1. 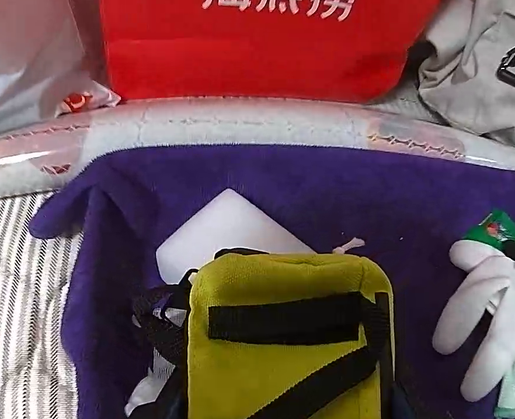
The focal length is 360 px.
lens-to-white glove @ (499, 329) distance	15.1 centimetres.
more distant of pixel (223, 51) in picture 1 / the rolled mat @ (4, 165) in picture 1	Pixel (223, 51) in picture 1.
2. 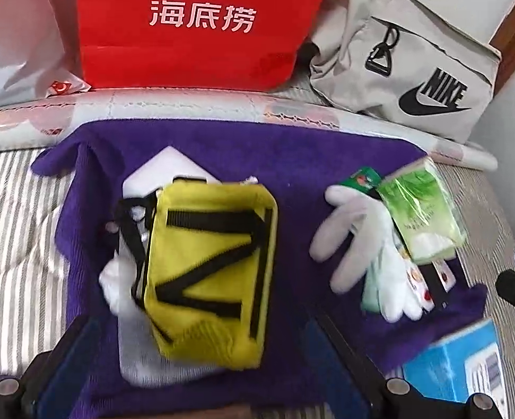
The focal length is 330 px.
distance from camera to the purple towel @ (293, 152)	29.7 centimetres.
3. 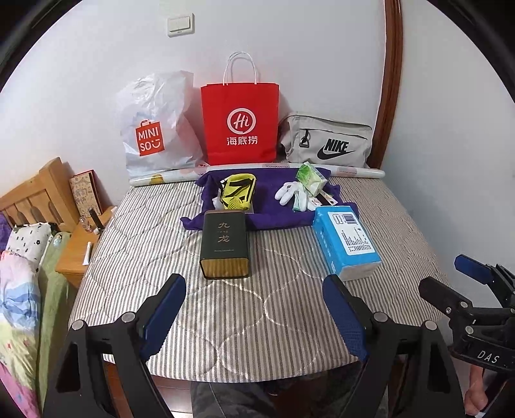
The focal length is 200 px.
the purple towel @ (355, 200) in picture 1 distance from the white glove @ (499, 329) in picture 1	11.2 centimetres.
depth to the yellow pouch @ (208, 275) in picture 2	17.5 centimetres.
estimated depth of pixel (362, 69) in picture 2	33.6 centimetres.
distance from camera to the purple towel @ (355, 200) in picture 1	20.8 centimetres.
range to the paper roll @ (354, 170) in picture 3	60.5 centimetres.
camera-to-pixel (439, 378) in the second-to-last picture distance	19.5 centimetres.
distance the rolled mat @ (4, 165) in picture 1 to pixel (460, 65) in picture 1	34.2 centimetres.
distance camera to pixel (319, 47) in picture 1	23.7 centimetres.
